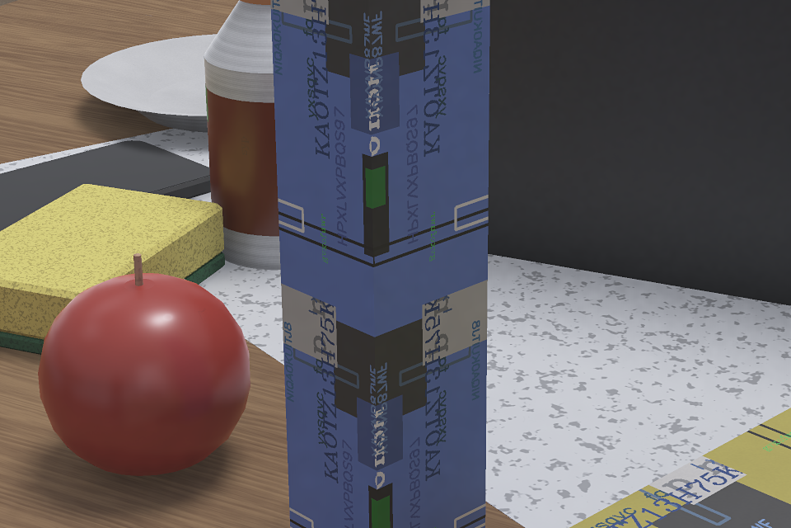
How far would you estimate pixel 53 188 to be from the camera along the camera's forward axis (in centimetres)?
83.1

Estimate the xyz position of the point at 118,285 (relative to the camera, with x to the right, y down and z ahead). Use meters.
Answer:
(-0.088, 0.007, 0.585)

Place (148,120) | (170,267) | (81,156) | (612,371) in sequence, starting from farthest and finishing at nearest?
(148,120) → (81,156) → (170,267) → (612,371)

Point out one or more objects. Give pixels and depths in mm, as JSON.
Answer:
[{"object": "sponge", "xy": [98, 252], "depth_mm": 706}]

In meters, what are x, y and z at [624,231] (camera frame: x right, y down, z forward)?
(0.092, -0.013, 0.741)

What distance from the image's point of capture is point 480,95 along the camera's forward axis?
0.50m

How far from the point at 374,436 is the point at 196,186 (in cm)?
35.3

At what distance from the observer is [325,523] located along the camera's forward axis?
53.5 cm

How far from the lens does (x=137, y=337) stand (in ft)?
1.86

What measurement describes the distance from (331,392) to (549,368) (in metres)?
0.17

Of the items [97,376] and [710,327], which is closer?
[97,376]

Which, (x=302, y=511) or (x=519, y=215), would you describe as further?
(x=519, y=215)

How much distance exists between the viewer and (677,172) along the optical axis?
722 mm

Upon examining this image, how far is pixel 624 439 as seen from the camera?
0.62 m

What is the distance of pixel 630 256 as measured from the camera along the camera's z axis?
29.29 inches

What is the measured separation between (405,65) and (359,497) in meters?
0.13

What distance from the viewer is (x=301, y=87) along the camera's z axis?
1.604 feet

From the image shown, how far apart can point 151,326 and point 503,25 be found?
0.767 feet
